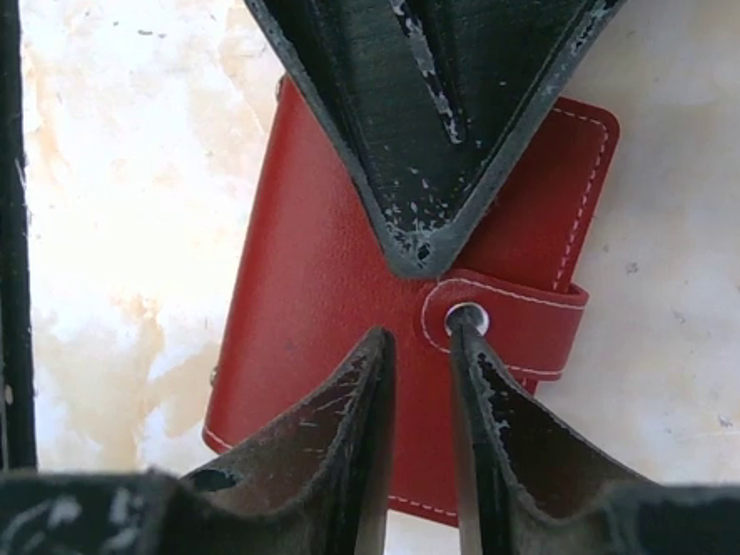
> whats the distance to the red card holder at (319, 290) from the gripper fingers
About 31 mm.
